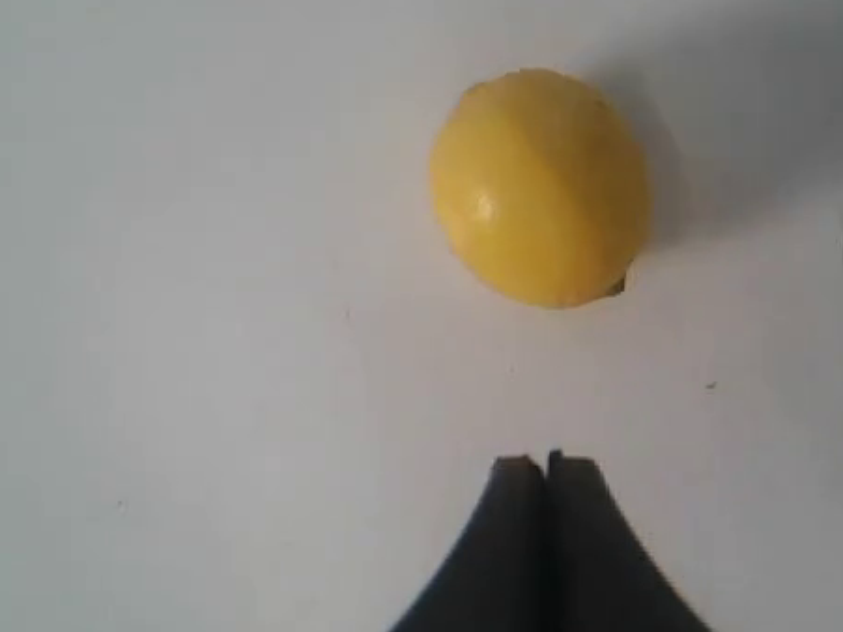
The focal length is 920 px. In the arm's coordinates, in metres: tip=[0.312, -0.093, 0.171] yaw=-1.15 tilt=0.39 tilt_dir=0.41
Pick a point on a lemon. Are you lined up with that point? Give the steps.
Lemon: pixel (541, 191)
Spot straight below the gripper: (533, 402)
Error right in the picture ≈ 0.000 m
Error up in the picture ≈ 0.057 m
Picture right, in the arm's axes = (cos(yaw), sin(yaw)) = (cos(-1.15), sin(-1.15)) = (0.408, -0.913)
Picture up, in the arm's axes = (-sin(yaw), cos(yaw)) = (0.913, 0.408)
Move = error right × picture right + error up × picture up = 0.000 × (0.408, -0.913) + 0.057 × (0.913, 0.408) = (0.052, 0.023) m
Target = tip + move = (0.312, -0.093) + (0.052, 0.023) = (0.364, -0.070) m
Length of the move = √(0.052² + 0.023²) = 0.057 m
Lined up (within 0.02 m)? 0.057 ≥ 0.02, so no
